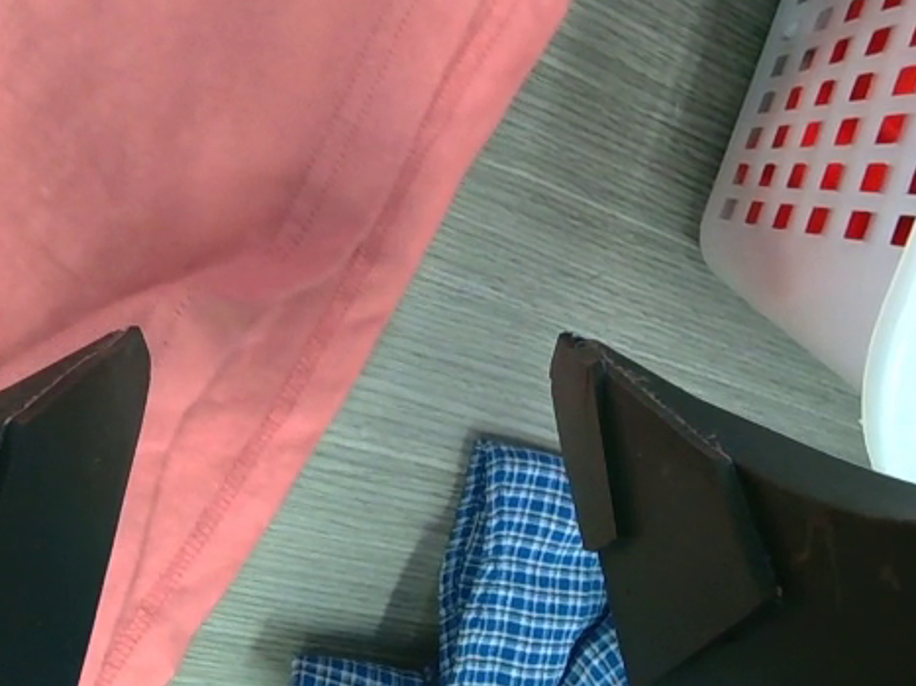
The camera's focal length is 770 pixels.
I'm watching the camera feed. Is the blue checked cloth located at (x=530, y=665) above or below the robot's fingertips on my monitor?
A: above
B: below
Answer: B
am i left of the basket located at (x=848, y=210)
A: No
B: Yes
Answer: B
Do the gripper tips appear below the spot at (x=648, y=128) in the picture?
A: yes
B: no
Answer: A
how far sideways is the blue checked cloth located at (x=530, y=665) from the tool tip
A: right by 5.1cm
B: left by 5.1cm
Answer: A
